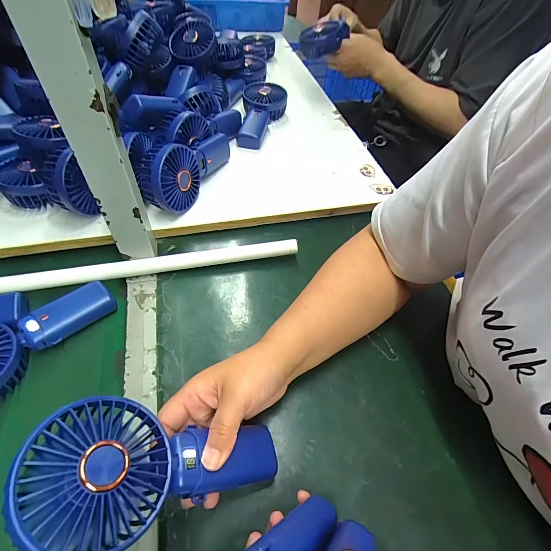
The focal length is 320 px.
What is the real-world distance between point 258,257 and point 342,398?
205 mm

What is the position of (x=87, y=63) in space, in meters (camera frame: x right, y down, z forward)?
(-0.139, -0.157, 0.238)

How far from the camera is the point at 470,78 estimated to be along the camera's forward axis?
64.6cm

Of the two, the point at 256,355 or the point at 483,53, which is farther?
the point at 483,53

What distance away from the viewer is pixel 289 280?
43.7 centimetres

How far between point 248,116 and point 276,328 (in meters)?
0.440

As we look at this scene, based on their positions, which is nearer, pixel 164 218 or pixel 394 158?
pixel 164 218

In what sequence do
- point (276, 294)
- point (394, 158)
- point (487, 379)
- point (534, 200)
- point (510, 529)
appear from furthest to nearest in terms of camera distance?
point (394, 158)
point (276, 294)
point (510, 529)
point (487, 379)
point (534, 200)

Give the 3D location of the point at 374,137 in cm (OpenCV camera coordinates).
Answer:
(26.6, -36.9, 86.1)

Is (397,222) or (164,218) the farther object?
(164,218)

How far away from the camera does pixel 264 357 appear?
28.0 cm

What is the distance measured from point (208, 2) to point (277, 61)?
247 millimetres

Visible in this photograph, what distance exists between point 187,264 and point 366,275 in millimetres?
222

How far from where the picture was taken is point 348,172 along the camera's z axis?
0.552 meters

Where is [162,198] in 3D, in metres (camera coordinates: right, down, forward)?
(-0.145, -0.099, 0.412)

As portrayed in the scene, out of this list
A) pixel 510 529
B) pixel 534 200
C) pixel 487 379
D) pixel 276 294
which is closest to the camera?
pixel 534 200

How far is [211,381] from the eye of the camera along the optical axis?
263 mm

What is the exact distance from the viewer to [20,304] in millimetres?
369

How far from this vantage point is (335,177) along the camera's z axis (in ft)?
1.811

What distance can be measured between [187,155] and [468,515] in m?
0.496

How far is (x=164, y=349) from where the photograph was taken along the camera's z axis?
352mm

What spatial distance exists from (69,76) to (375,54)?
672mm

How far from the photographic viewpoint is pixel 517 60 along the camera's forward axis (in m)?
0.608
